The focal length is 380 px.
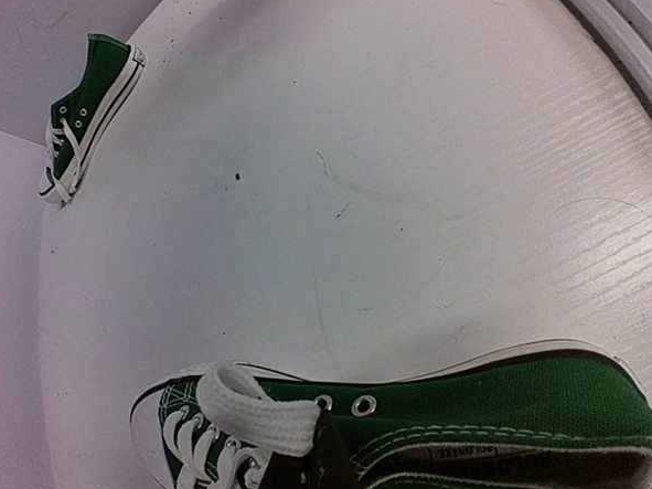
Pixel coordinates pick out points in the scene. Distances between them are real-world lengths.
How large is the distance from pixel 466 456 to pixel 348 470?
3.5cm

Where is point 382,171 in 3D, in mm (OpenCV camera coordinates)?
(26, -34, 172)

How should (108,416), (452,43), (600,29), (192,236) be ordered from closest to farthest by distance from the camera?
(600,29)
(452,43)
(192,236)
(108,416)

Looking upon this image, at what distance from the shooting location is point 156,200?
287 mm

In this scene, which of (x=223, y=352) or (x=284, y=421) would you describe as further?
(x=223, y=352)

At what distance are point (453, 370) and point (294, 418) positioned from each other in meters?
0.080

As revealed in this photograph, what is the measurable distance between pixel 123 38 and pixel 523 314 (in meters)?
0.629

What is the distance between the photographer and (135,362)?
26.8 centimetres

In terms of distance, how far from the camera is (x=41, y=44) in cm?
42.0

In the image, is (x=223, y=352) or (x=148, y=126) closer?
(x=223, y=352)

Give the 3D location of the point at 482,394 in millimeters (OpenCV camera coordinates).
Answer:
(44, 42, 93)

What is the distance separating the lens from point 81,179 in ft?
1.392

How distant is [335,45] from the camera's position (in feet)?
0.670

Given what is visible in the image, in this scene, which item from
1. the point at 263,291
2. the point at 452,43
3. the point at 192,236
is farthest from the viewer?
the point at 192,236

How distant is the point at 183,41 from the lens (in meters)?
0.326

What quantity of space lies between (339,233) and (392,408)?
9.3 cm

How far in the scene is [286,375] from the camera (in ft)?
0.600

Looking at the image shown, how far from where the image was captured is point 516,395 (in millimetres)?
85

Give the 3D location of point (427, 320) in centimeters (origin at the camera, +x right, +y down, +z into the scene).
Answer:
(4.2, 3.1, 14.8)

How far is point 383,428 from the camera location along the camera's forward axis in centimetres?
9.9

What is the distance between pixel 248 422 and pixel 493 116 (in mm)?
147

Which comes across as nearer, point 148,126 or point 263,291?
point 263,291

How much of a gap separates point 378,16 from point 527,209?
0.140 meters
